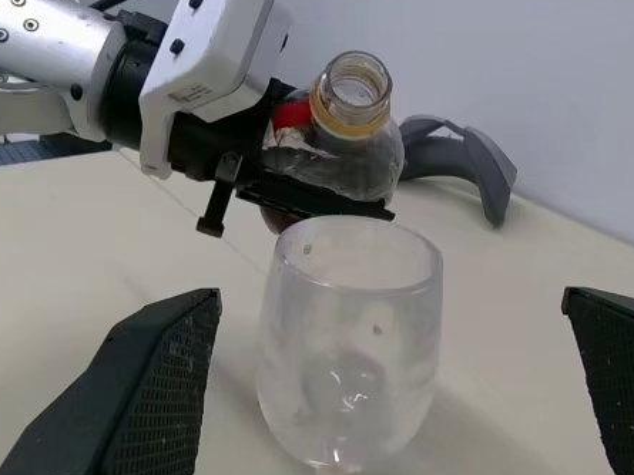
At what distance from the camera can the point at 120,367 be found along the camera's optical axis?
6.9 cm

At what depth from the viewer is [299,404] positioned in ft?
0.610

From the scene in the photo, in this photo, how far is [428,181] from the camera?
0.707m

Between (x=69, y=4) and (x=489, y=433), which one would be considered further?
(x=489, y=433)

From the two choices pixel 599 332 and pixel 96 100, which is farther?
pixel 96 100

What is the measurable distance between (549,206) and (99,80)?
24.25 inches

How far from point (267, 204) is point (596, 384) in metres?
0.187

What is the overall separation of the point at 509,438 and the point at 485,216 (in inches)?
13.20

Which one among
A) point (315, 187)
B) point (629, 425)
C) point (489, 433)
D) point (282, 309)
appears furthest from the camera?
point (489, 433)

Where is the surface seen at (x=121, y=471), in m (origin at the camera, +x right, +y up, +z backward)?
(-0.021, -0.025, -0.061)

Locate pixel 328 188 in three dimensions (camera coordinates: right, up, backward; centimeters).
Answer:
(0.5, 2.2, -25.2)

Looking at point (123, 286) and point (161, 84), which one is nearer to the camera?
point (161, 84)

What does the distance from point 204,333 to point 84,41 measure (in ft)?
0.628

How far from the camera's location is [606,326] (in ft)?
0.281

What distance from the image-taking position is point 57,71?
0.778 ft

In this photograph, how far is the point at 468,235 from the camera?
0.595 meters

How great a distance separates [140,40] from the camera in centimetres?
25.0

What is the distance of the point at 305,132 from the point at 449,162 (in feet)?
1.537

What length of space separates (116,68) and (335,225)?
127mm

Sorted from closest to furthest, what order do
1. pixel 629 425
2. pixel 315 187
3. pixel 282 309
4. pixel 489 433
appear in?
1. pixel 629 425
2. pixel 282 309
3. pixel 315 187
4. pixel 489 433

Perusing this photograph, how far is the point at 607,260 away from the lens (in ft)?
1.882

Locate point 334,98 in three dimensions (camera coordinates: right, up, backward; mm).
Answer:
(7, 55, -225)

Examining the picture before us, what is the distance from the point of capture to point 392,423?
7.47 inches
